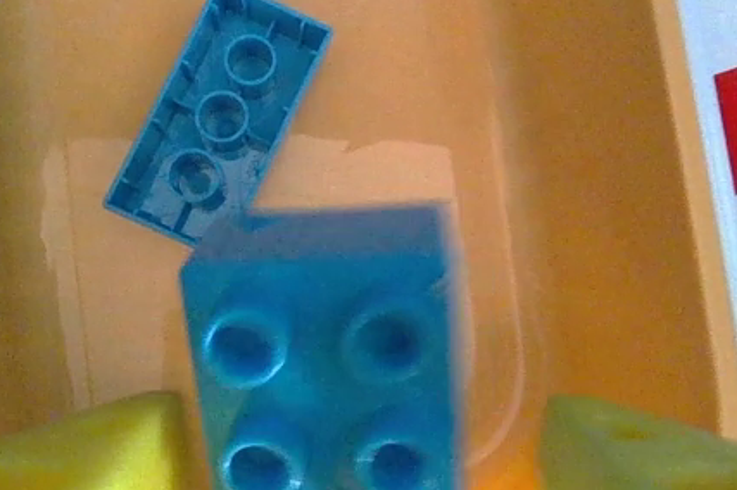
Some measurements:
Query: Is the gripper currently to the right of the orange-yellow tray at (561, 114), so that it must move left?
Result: Nope.
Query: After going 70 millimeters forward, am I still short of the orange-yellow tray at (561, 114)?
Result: Yep.
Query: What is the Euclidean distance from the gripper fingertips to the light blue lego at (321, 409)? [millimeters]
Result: 15 millimeters.
